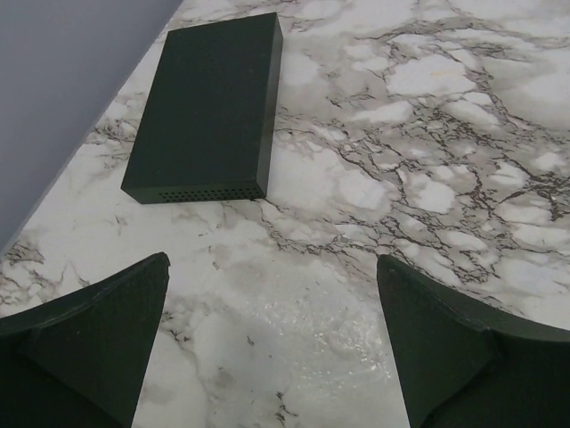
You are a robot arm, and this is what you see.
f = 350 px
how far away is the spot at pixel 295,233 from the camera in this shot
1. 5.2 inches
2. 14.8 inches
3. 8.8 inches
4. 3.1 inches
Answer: 3
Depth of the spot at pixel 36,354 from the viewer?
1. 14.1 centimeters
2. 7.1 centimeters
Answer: 2
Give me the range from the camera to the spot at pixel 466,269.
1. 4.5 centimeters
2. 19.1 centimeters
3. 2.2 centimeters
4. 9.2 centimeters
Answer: 2
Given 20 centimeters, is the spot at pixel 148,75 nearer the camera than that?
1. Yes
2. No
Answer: 2
